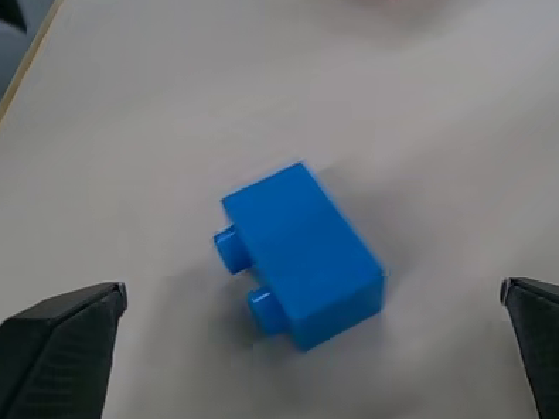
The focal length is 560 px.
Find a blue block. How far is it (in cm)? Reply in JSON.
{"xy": [319, 275], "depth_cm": 10.1}
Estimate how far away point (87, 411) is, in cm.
8.0
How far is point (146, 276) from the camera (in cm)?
12.0
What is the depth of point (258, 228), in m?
0.107
